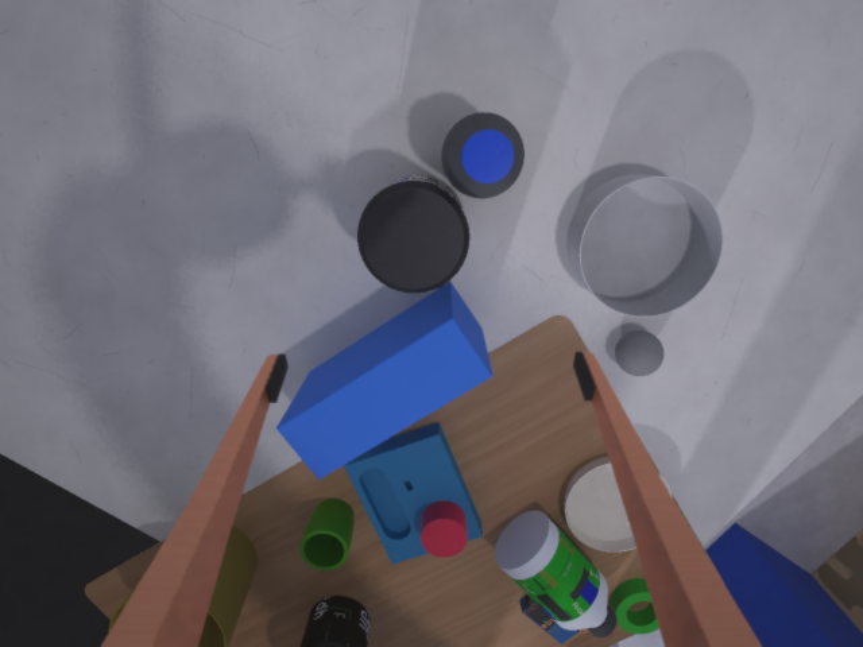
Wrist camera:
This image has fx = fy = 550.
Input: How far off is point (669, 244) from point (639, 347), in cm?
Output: 9.1 cm
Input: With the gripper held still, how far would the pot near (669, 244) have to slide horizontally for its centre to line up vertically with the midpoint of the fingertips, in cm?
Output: 16.3 cm
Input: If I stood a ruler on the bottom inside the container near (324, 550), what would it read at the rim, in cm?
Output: 4.5 cm
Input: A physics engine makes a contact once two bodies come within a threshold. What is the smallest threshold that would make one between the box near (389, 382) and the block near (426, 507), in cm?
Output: 4.0 cm
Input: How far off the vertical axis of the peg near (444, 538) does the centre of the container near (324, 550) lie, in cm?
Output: 11.0 cm
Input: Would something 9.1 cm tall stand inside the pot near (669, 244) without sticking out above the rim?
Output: No
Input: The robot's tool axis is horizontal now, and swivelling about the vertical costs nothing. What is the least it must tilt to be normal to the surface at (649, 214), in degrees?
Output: 90°
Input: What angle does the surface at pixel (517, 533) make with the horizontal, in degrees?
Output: 90°
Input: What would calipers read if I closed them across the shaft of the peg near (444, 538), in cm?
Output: 4.2 cm
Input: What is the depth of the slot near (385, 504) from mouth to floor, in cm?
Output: 1.1 cm
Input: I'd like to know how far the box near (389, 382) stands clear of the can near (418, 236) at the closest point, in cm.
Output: 2.2 cm
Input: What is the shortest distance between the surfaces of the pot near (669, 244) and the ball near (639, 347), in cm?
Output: 2.1 cm
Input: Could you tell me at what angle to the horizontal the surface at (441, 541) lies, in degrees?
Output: 0°
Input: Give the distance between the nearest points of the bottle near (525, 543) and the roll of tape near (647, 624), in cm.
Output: 0.9 cm
